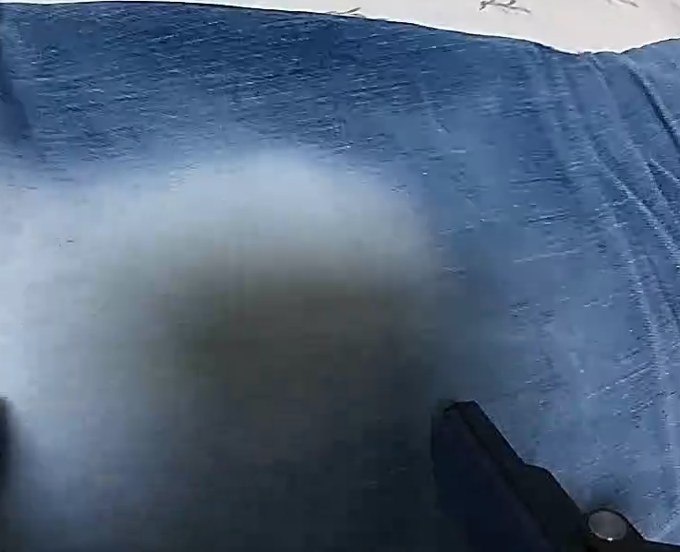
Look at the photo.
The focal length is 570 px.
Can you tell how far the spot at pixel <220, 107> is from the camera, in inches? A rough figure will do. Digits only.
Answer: 5
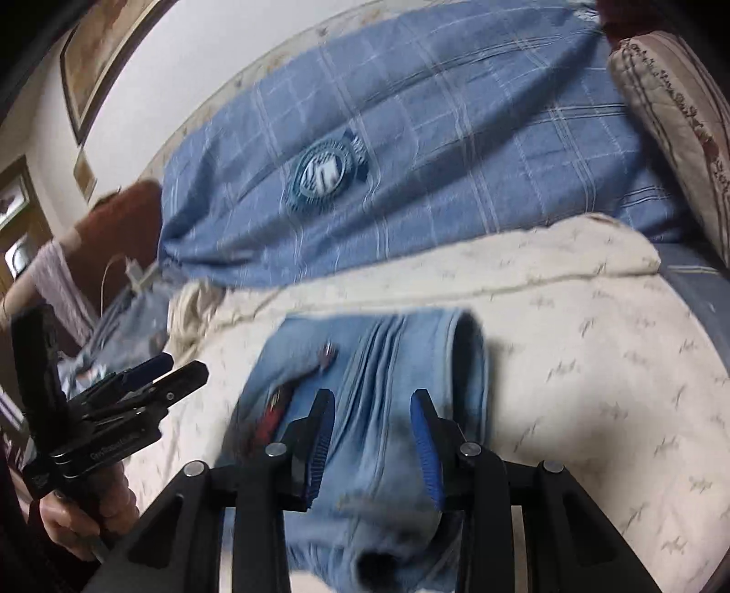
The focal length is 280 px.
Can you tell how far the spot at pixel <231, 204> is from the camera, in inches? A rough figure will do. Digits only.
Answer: 20
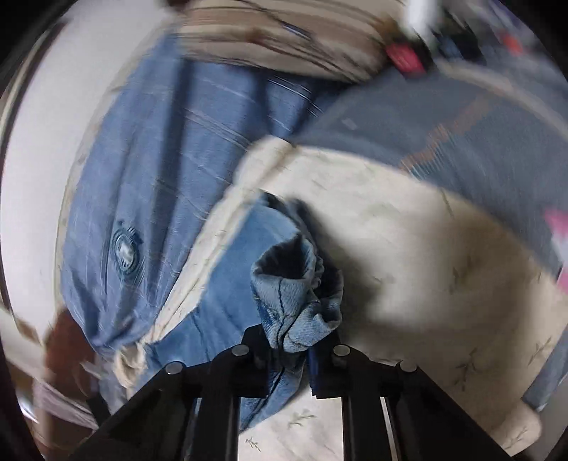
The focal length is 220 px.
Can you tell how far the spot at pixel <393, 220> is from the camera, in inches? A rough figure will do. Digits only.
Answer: 5
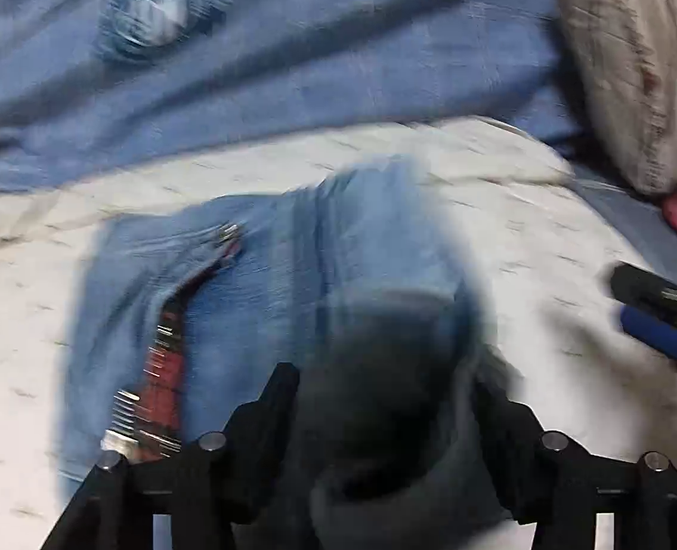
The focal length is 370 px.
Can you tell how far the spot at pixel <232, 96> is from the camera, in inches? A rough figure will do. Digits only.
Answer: 13
